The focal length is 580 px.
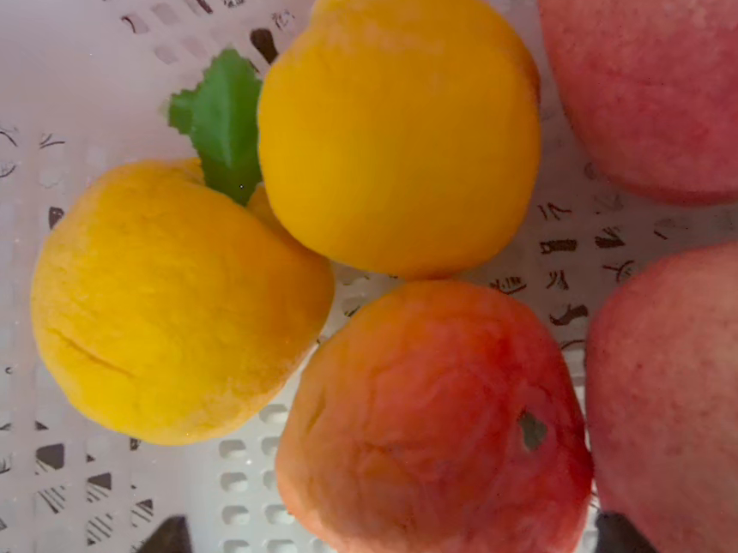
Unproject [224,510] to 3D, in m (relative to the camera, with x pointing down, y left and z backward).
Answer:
(0.070, 0.046, -0.197)

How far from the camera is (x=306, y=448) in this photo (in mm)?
125

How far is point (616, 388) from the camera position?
11.4 centimetres

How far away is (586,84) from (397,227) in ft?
0.163

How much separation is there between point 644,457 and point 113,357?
11.2cm

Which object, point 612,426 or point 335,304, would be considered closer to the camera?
point 612,426

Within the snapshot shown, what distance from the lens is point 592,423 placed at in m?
0.122

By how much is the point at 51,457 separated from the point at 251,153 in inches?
3.71

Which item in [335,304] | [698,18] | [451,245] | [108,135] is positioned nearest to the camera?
[698,18]

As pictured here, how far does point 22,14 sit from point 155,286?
8.5 cm

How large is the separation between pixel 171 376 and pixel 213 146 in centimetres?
5.1

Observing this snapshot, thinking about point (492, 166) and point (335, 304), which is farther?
point (335, 304)

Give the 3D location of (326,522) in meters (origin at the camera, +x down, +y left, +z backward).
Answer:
(0.046, 0.008, -0.123)

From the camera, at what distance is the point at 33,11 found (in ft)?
0.508

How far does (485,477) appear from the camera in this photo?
11.2 cm

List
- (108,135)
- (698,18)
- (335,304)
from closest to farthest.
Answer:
1. (698,18)
2. (335,304)
3. (108,135)

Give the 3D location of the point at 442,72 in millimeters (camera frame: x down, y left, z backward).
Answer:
(-39, -15, -114)

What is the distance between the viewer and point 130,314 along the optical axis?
13.1cm

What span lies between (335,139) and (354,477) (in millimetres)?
63

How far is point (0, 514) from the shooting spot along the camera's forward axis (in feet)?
0.490

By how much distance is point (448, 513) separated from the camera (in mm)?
111

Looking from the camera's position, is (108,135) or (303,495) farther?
(108,135)

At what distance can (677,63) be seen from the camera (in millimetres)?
105
